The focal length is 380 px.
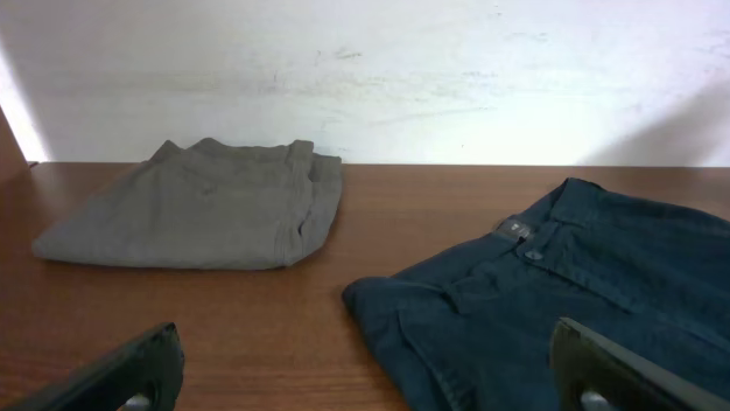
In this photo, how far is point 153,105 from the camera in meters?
0.589

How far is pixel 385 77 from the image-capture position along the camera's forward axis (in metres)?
0.564

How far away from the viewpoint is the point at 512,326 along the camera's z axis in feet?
1.039

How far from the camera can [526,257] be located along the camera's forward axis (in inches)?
15.38

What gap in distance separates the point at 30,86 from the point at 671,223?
2.971ft

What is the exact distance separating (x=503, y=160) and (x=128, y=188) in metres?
0.545

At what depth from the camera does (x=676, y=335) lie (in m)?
0.306

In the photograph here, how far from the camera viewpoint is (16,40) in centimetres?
54.5

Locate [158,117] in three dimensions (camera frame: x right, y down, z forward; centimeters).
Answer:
(-32.7, -13.9, 59.8)

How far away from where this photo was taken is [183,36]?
0.540 meters

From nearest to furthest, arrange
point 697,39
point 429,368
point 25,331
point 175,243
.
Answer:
point 429,368 < point 25,331 < point 175,243 < point 697,39

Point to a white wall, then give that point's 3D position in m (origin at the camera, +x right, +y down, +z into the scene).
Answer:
(367, 65), at (0.004, -0.205, 0.556)

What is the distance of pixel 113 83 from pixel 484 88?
1.846 feet

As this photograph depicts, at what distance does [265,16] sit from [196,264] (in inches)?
14.01

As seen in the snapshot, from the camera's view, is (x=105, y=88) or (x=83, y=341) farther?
(x=105, y=88)

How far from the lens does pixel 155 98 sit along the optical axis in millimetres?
584

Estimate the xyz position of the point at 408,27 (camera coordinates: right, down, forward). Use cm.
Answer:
(6.1, -25.1, 53.1)

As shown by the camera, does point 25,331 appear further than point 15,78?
No
